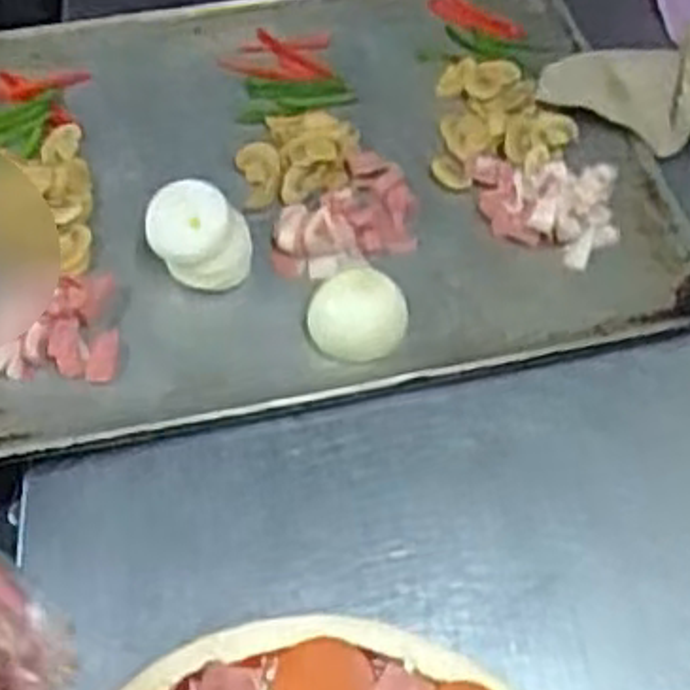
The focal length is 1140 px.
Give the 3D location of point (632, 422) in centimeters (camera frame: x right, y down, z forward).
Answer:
(15.6, 4.2, 62.9)

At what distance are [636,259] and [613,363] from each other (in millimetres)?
79

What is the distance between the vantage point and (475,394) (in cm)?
63.4

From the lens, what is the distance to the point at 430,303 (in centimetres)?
66.4

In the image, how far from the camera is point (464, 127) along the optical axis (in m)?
0.75

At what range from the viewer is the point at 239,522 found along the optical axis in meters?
0.58

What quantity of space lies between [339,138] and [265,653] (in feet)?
1.12

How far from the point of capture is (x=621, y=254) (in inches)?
27.37

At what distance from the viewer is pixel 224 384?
62.2cm

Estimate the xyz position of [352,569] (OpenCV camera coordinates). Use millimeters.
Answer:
(3, 112, 568)

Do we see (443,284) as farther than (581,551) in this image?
Yes

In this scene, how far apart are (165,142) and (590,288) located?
27.8 centimetres

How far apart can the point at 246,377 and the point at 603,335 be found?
0.669ft

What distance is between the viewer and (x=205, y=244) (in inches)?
25.54

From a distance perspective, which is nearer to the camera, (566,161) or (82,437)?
(82,437)

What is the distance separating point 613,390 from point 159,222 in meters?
0.27

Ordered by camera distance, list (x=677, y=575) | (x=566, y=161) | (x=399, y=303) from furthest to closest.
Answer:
(x=566, y=161) → (x=399, y=303) → (x=677, y=575)

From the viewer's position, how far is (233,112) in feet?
2.43

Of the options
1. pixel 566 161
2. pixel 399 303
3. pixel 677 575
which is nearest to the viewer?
pixel 677 575

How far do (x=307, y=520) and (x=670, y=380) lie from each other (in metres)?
0.22

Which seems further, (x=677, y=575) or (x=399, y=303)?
(x=399, y=303)

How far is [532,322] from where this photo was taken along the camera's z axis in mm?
652

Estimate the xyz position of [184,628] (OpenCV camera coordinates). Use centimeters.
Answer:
(-8.0, 14.0, 55.7)
